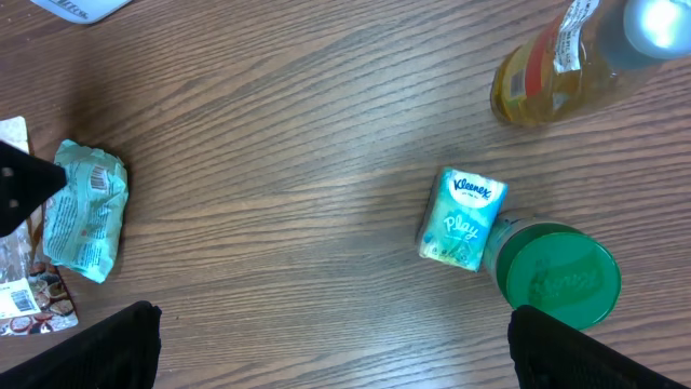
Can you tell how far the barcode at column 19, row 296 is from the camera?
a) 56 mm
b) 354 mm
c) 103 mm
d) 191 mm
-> b) 354 mm
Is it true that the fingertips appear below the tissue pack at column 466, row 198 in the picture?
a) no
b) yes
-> b) yes
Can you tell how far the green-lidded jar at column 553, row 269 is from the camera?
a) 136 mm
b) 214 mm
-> b) 214 mm
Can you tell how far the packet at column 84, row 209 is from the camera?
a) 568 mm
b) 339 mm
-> b) 339 mm
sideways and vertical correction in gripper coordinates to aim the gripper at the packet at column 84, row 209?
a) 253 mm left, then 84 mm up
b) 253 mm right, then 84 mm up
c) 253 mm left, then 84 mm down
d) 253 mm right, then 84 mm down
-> c) 253 mm left, then 84 mm down
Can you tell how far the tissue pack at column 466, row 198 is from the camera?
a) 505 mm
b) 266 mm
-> b) 266 mm
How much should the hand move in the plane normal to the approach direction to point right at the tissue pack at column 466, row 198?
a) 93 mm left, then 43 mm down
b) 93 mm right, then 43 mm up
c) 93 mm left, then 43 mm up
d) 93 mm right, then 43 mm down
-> d) 93 mm right, then 43 mm down
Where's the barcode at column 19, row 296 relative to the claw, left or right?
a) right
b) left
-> b) left
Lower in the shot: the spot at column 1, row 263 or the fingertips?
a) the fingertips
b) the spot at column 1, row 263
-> a) the fingertips
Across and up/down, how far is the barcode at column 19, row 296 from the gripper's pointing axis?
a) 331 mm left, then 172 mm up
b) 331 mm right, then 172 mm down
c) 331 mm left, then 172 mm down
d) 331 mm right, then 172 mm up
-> c) 331 mm left, then 172 mm down
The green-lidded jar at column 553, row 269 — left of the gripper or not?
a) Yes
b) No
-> b) No
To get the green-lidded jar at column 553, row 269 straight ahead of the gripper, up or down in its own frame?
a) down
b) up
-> a) down
